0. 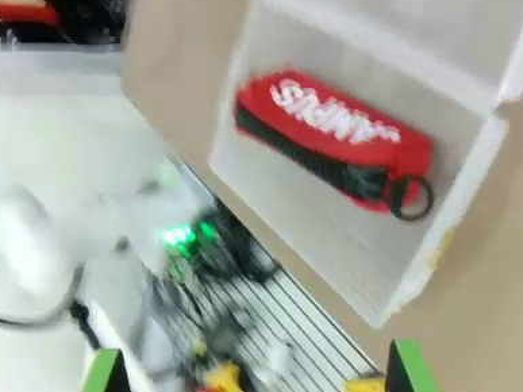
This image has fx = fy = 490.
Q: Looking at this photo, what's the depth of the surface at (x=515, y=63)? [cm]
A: The depth of the surface at (x=515, y=63) is 30.2 cm.
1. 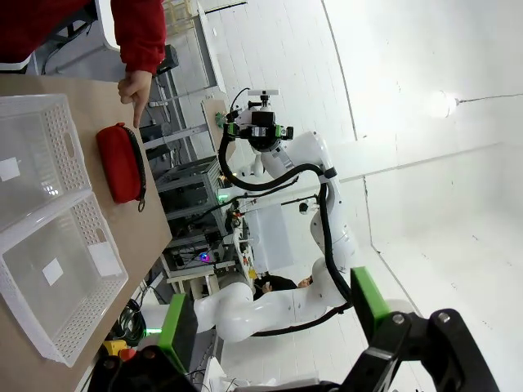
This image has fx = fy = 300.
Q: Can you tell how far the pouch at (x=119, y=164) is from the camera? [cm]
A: The distance from the camera to the pouch at (x=119, y=164) comes out to 71.5 cm.
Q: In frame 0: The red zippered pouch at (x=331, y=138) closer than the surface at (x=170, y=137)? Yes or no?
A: yes
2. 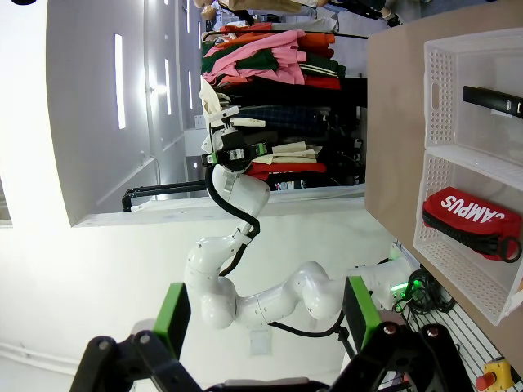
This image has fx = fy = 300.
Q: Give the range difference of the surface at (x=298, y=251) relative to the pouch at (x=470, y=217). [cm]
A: The extra depth of the surface at (x=298, y=251) over the pouch at (x=470, y=217) is 159.9 cm.
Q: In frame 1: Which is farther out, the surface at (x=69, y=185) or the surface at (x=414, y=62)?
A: Checking the surface at (x=69, y=185) against the surface at (x=414, y=62), the farther from the camera turns out to be the surface at (x=414, y=62).
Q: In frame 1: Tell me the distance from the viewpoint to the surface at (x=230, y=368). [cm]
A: Measured from the camera, the surface at (x=230, y=368) is 315.4 cm away.
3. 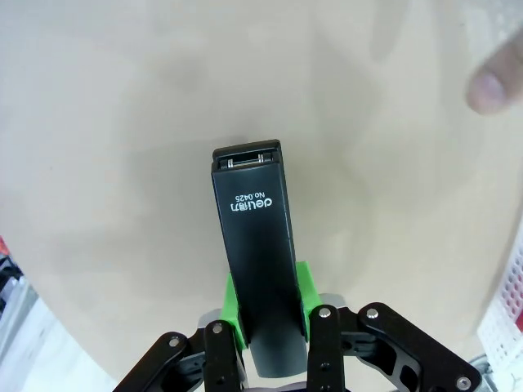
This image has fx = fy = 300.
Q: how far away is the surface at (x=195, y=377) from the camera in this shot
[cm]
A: The distance between the lens and the surface at (x=195, y=377) is 10.1 cm.
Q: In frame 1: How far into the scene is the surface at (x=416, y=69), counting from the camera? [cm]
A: In camera coordinates, the surface at (x=416, y=69) has a depth of 397.9 cm.
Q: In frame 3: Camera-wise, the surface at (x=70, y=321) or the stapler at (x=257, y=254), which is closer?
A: Between the stapler at (x=257, y=254) and the surface at (x=70, y=321), the nearer to the camera turns out to be the stapler at (x=257, y=254).
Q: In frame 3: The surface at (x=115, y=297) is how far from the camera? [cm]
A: The surface at (x=115, y=297) lies at roughly 20.5 cm from the camera.
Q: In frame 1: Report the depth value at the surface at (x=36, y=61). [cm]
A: By my estimate, the surface at (x=36, y=61) is 124.4 cm from the camera.
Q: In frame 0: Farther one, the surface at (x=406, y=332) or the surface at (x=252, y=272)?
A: Of the surface at (x=406, y=332) and the surface at (x=252, y=272), the one farther from the camera is the surface at (x=252, y=272).
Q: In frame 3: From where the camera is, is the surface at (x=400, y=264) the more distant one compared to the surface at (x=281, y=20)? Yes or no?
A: yes
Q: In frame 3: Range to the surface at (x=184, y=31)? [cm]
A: The surface at (x=184, y=31) sits 12.4 cm from the camera.
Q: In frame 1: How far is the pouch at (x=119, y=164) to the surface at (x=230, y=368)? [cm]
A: The distance from the pouch at (x=119, y=164) to the surface at (x=230, y=368) is 321.8 cm.
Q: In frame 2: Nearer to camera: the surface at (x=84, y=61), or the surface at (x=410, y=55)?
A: Of the surface at (x=84, y=61) and the surface at (x=410, y=55), the one in front from the camera's view is the surface at (x=410, y=55).
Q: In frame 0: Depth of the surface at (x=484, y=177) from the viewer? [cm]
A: The surface at (x=484, y=177) lies at roughly 40.3 cm from the camera.
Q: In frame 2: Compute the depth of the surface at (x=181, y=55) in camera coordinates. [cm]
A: The distance between the lens and the surface at (x=181, y=55) is 513.7 cm.
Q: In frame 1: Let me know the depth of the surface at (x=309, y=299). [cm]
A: The image puts the surface at (x=309, y=299) at a depth of 87.4 cm.
